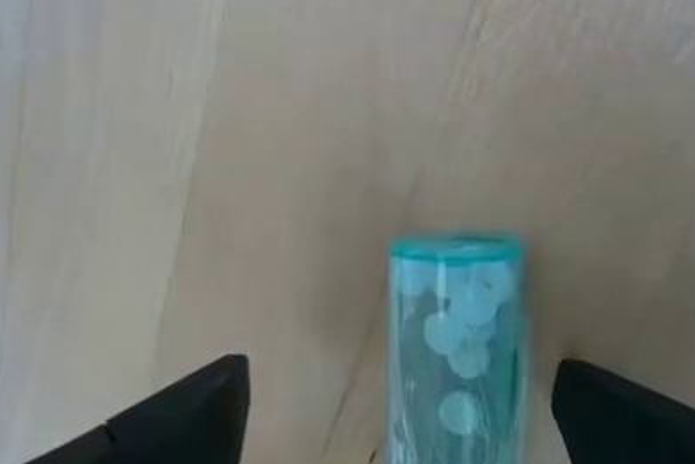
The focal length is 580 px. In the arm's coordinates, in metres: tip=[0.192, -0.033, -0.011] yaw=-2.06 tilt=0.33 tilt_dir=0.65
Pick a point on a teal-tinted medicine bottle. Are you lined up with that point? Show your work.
Teal-tinted medicine bottle: pixel (455, 416)
Where the gripper would land: (406, 390)
Gap right in the image: about 0.012 m
Gap up in the image: about 0.002 m
Image right, in the arm's axes = (cos(yaw), sin(yaw)) = (cos(-2.06), sin(-2.06)) = (-0.470, -0.883)
Image up, in the arm's axes = (-sin(yaw), cos(yaw)) = (0.883, -0.470)
Move = gap right * image right + gap up * image up = 0.012 * (-0.470, -0.883) + 0.002 * (0.883, -0.470) = (-0.004, -0.012) m
New position = tip + move = (0.192, -0.033) + (-0.004, -0.012) = (0.188, -0.045) m
Length of the move = sqrt((-0.004)^2 + (-0.012)^2) = 0.013 m
Lined up (within 0.02 m)? 0.013 < 0.02, so yes
